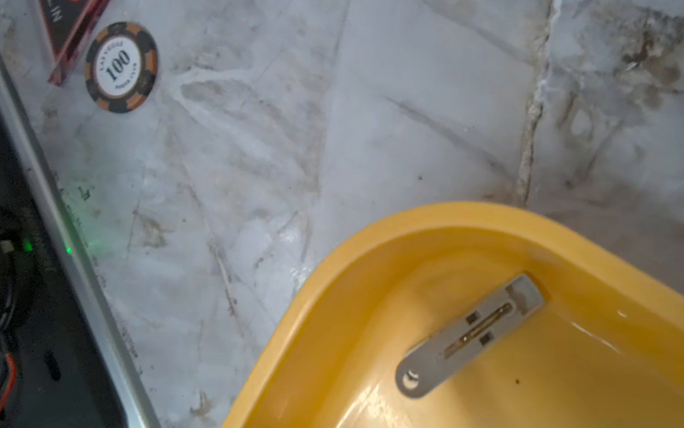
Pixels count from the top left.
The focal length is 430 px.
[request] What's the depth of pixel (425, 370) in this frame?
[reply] 13.8 centimeters, roughly.
